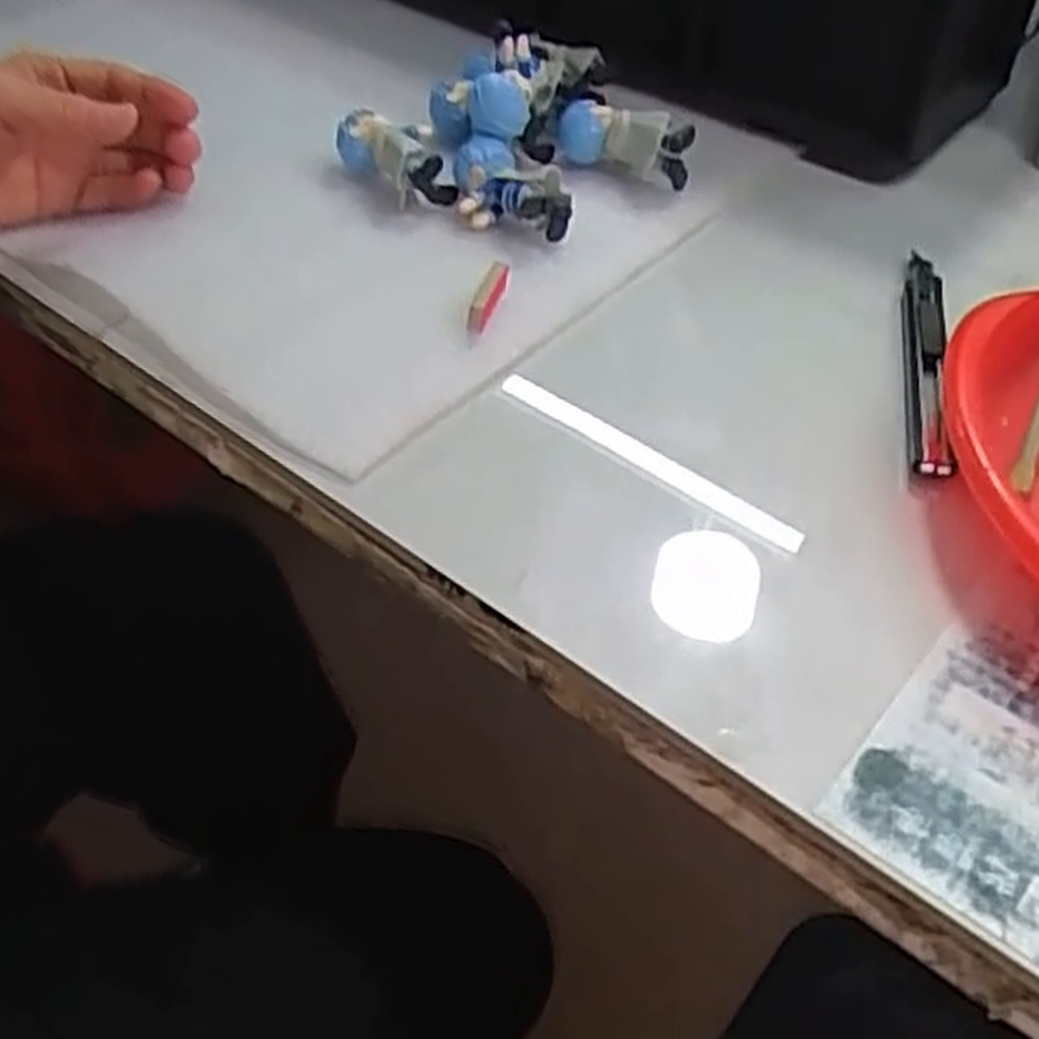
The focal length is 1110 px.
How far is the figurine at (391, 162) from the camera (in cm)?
49.8
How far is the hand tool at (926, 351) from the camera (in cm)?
43.2
